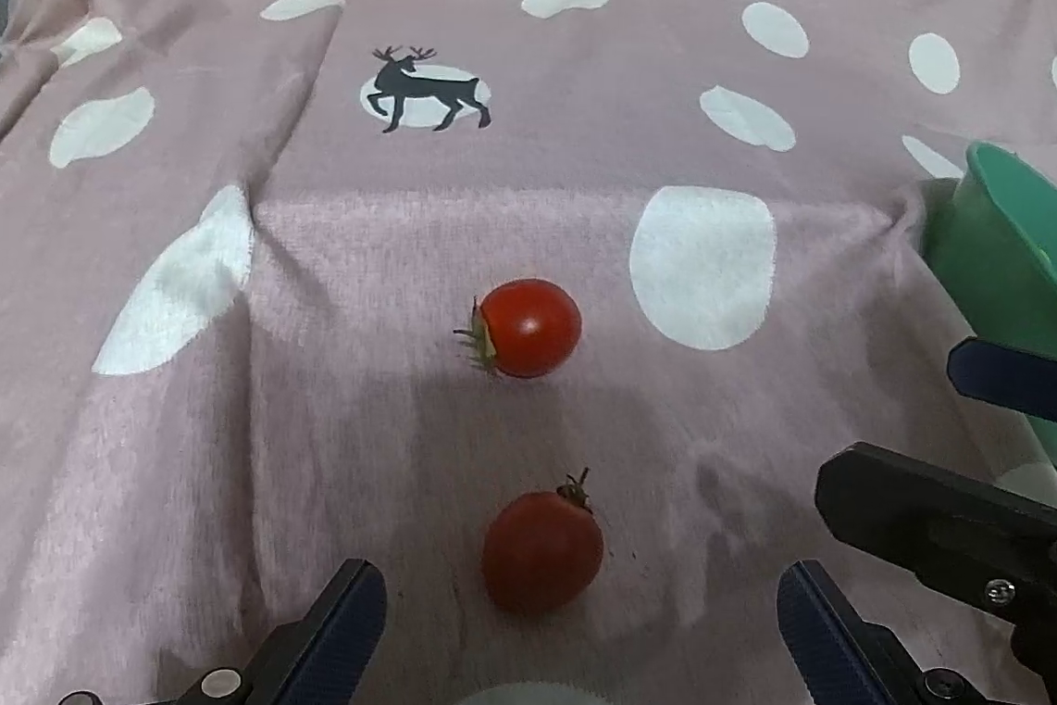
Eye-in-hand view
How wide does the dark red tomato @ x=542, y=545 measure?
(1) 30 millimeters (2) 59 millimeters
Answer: 1
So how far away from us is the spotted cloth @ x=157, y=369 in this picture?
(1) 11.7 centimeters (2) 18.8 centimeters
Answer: 1
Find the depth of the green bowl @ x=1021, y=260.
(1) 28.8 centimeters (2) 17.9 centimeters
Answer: 2
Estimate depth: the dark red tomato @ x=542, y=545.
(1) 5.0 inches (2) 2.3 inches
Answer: 1
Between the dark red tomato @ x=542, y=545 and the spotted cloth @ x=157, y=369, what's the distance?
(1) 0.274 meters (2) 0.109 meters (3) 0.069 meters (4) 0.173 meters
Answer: 2
